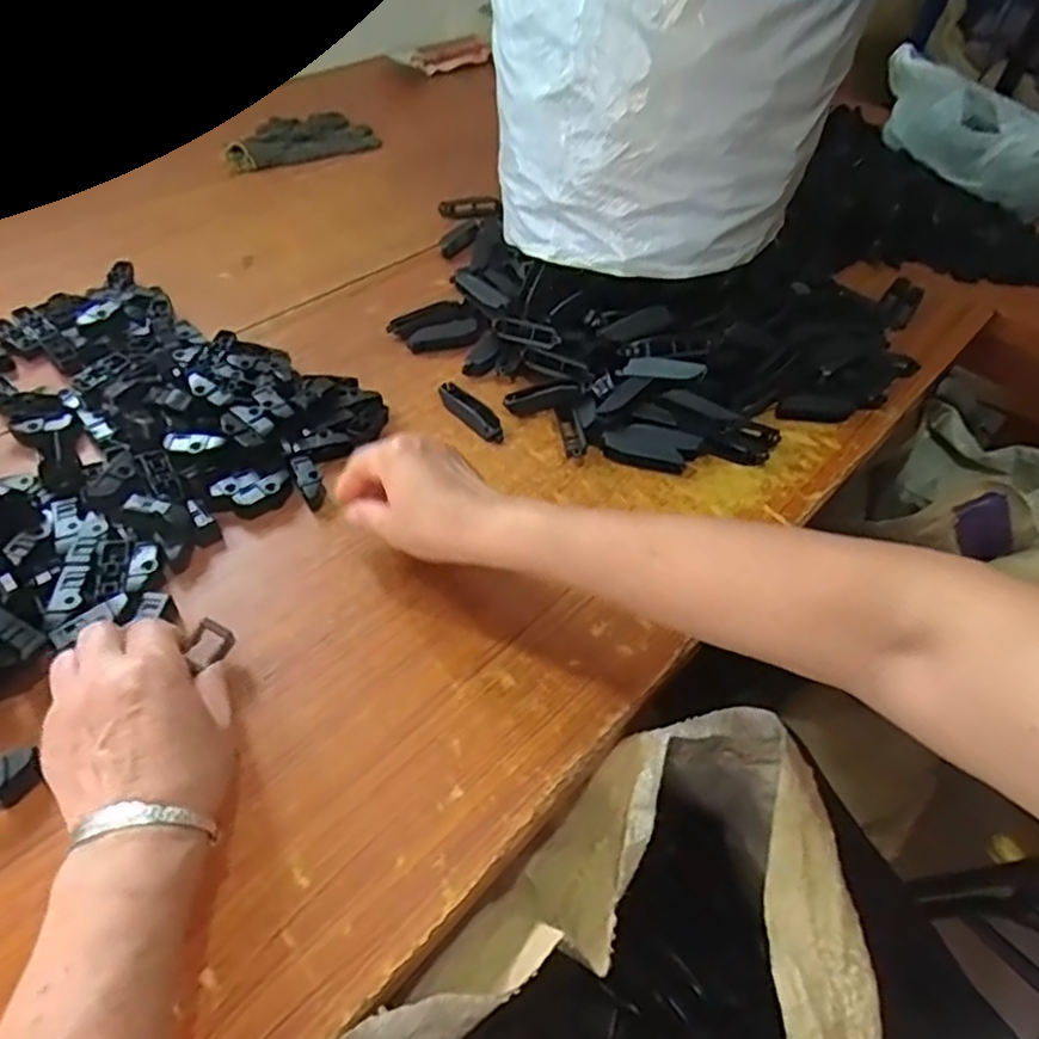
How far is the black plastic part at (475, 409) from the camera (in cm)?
61.2
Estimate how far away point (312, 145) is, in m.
0.906
